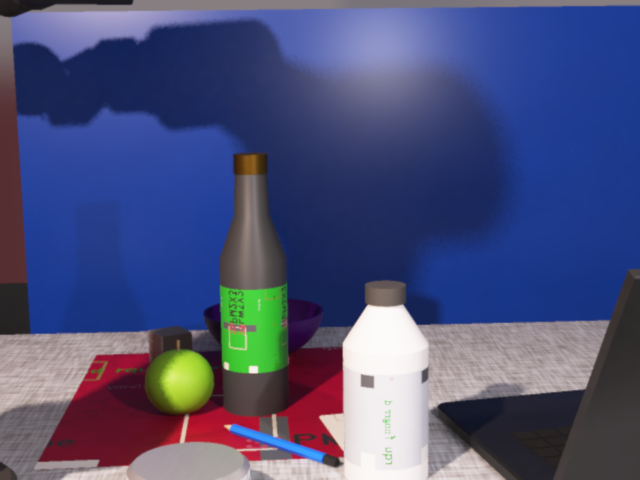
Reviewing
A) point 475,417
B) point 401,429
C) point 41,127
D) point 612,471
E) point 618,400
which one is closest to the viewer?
point 618,400

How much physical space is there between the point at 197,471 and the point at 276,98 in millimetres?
762

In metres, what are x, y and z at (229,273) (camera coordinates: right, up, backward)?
(-0.079, -0.029, -0.878)

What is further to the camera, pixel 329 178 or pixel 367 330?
pixel 329 178

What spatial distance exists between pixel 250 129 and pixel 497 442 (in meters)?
0.692

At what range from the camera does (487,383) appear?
0.979m

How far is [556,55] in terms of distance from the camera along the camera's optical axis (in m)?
1.364

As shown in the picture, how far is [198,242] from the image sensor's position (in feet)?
4.541

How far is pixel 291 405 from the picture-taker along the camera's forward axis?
92.1 centimetres

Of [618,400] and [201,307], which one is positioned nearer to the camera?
[618,400]

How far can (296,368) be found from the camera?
103.7 cm

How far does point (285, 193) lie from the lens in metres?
1.378

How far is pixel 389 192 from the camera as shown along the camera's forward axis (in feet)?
4.541

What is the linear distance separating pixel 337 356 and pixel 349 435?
13.35 inches

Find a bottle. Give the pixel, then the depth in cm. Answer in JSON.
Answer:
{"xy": [253, 299], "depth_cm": 87.5}

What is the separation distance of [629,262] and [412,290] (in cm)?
30.9

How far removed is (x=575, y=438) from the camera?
2.069ft

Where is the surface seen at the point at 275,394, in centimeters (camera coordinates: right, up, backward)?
(-4.0, -13.8, -89.5)
